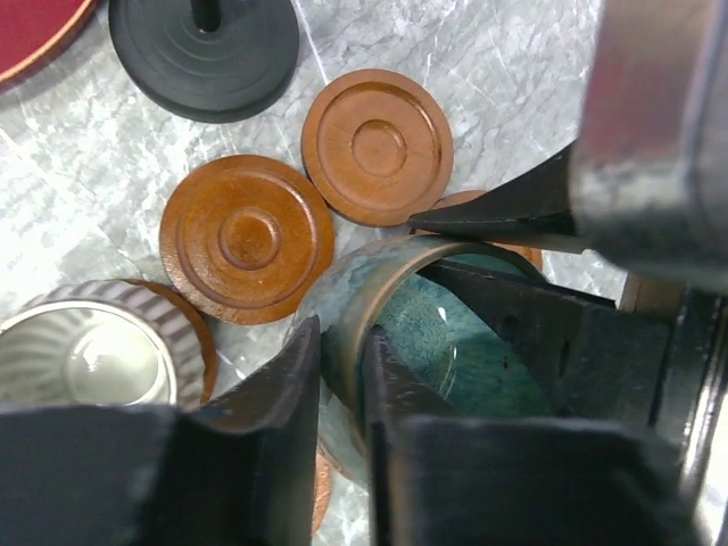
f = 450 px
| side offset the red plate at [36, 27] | 18.7 cm left |
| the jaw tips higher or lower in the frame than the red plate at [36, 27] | lower |
